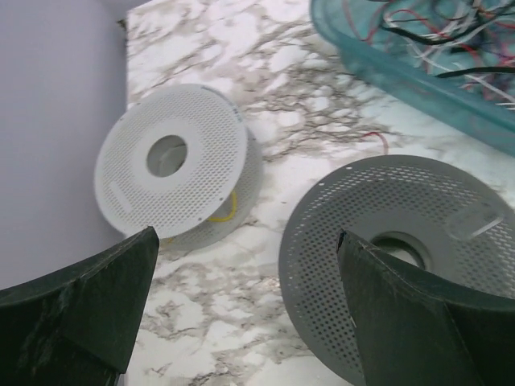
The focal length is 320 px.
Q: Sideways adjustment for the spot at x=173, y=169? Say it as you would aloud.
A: Left by ten centimetres.
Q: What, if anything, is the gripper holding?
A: Nothing
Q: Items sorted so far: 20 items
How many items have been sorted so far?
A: 20 items
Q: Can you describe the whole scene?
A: Two round, perforated discs with holes in the middle, one light and one dark grey, are on a white marble-patterned surface. A teal see-through container with red, white and black wires is at the top right. Two dark gripper fingers reach in from the bottom of the view.
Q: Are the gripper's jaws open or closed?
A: The gripper is open.
